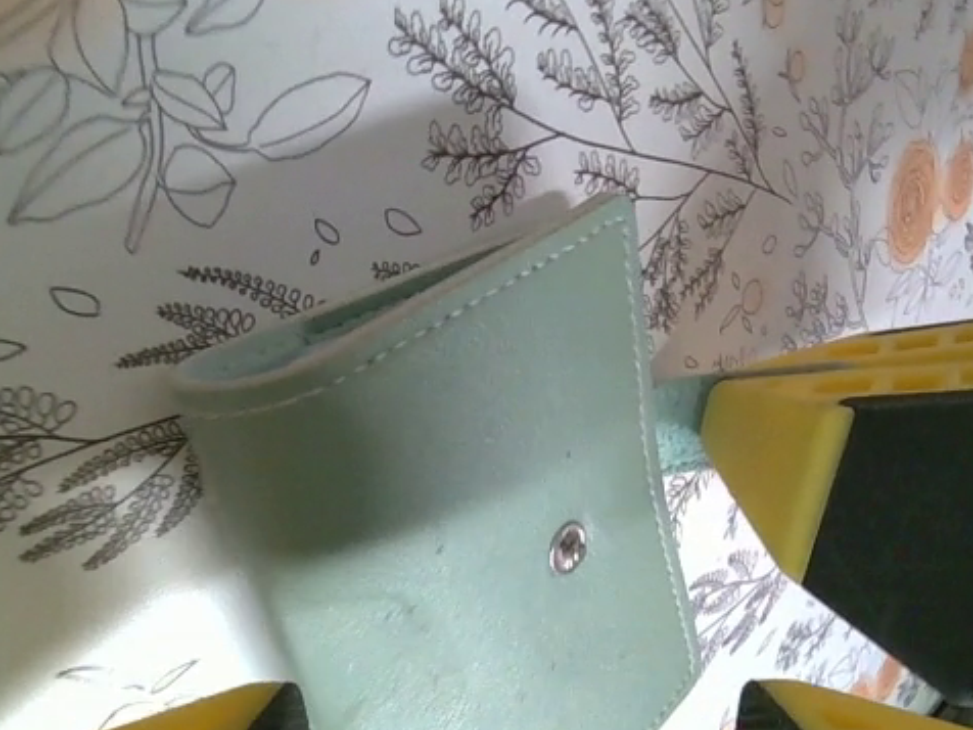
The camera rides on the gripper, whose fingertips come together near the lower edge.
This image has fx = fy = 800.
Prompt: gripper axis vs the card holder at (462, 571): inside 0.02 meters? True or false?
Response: True

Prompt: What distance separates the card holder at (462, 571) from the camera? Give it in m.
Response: 0.115 meters

